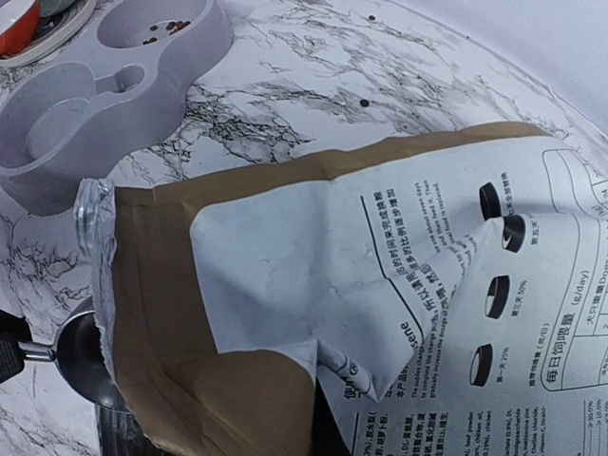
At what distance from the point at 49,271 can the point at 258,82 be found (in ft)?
0.858

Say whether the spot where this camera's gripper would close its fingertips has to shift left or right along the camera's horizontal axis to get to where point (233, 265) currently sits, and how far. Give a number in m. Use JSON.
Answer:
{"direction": "left", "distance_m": 0.021}

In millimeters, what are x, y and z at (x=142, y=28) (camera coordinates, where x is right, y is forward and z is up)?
(-187, 320, 241)

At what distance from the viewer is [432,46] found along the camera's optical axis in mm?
341

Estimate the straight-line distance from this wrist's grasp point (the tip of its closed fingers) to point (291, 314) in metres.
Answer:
0.025

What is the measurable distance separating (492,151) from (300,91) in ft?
0.720

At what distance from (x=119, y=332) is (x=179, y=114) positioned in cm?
23.8

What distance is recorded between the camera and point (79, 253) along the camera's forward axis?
0.758 ft

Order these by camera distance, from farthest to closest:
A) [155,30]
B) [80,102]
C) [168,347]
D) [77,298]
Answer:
[155,30]
[80,102]
[77,298]
[168,347]

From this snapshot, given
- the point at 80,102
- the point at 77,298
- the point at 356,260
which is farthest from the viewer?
the point at 80,102

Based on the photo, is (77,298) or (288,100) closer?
(77,298)

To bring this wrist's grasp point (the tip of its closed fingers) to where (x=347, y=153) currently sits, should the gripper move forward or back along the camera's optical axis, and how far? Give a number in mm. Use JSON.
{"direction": "forward", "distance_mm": 29}

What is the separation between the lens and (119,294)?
90 millimetres

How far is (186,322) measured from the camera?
0.304 feet

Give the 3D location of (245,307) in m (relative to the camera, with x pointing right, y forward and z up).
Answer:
(-0.016, 0.098, -0.025)

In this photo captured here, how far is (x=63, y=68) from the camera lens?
24.6 centimetres

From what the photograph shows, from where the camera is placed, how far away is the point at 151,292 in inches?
3.74

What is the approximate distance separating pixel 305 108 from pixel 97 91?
19.3cm

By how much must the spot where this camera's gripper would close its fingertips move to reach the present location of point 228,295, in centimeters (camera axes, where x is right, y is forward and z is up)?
(-2.2, 0.6, 3.0)

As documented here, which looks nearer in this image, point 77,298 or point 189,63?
point 77,298

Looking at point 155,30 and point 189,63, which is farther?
point 155,30

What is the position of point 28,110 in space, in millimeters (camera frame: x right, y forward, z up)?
(-282, 250, 121)

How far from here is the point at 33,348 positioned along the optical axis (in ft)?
0.313

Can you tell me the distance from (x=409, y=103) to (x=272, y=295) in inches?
10.87

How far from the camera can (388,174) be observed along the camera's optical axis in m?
0.118

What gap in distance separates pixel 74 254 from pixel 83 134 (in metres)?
0.099

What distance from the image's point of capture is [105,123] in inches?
9.00
